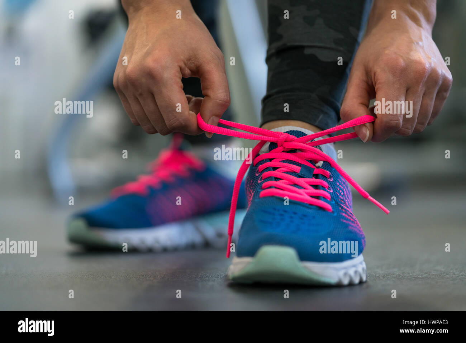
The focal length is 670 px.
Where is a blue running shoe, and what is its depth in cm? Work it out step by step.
Position in the image: (297, 210)
Opposite edges: (282, 128), (310, 283)
Span in pixels = sqrt((310 - 282)^2 + (283 - 128)^2) = 158 px
Real span ≈ 12.5 cm
Depth = focal length * real span / span in pixels = 670 * 12.5 / 158 = 53.0 cm
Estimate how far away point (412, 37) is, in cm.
52.8
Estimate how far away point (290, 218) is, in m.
0.517
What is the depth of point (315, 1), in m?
0.603
